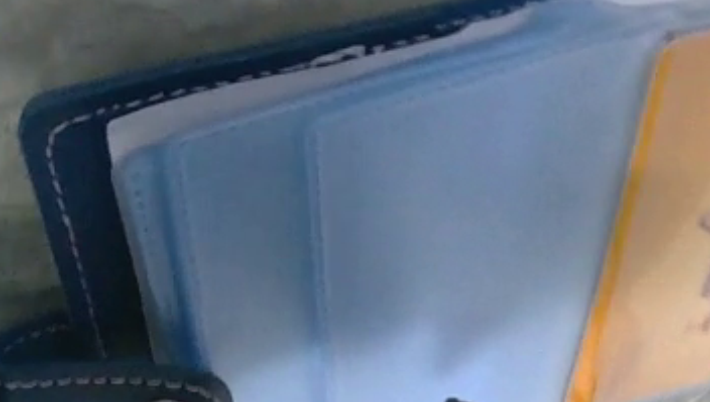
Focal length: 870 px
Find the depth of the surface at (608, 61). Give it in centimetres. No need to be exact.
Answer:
13 cm
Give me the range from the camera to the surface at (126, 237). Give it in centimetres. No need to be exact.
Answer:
12 cm
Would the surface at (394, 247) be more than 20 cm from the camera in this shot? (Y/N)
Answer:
N
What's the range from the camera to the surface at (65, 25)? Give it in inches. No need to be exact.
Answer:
4 in
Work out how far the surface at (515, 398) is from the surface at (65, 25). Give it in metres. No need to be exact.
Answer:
0.11 m
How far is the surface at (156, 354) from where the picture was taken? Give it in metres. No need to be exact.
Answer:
0.13 m
